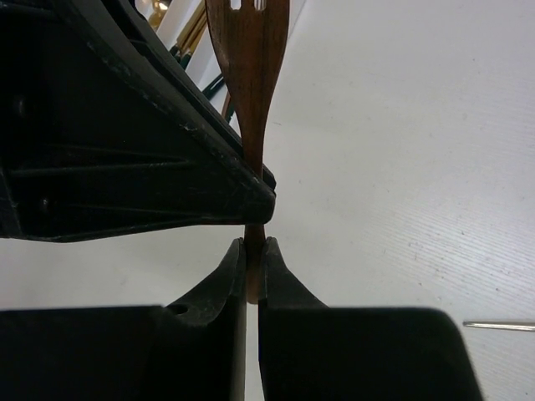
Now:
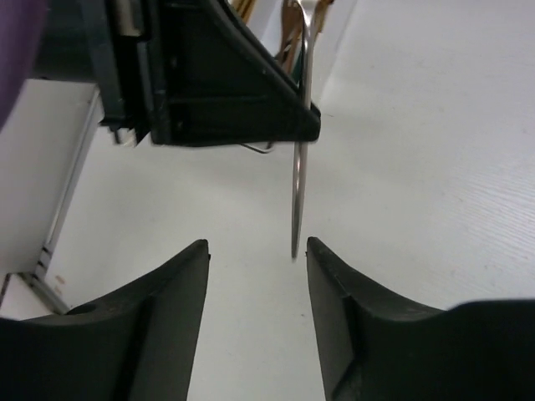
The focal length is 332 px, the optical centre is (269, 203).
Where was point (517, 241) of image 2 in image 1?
[426, 218]
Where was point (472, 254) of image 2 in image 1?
[393, 232]
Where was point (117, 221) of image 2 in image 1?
hidden
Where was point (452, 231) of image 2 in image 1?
[377, 214]
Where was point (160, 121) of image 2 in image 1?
moved
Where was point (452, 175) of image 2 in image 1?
[375, 168]
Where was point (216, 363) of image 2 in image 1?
hidden
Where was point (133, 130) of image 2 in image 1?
moved
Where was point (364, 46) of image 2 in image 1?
[301, 66]
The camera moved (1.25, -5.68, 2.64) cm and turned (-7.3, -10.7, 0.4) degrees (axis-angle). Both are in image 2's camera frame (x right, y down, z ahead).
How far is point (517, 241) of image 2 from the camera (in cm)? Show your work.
Same point in image 1: (426, 218)
Lens distortion: small
Without the rotation = (426, 218) rotated by (7.3, 10.7, -0.4) degrees = (511, 173)
Disparity in y = 173 − 241 = -68 px
Pixels from centre = 173 − 203 = -30 px
Depth = (focal length × move down − pixels from centre × move ahead) / disparity = (332 × (-5.68) − (-30) × 2.64) / (-68) = (-1885.76 − (-79.2)) / (-68) = -1806.56 / (-68) = 26.6 cm
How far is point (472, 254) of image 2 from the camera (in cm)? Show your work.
Same point in image 1: (393, 232)
Lens distortion: small
Without the rotation = (393, 232) rotated by (7.3, 10.7, -0.4) degrees = (470, 189)
Disparity in y = 189 − 254 = -65 px
Pixels from centre = 189 − 203 = -14 px
Depth = (focal length × move down − pixels from centre × move ahead) / disparity = (332 × (-5.68) − (-14) × 2.64) / (-65) = (-1885.76 − (-36.96)) / (-65) = -1848.8 / (-65) = 28.4 cm
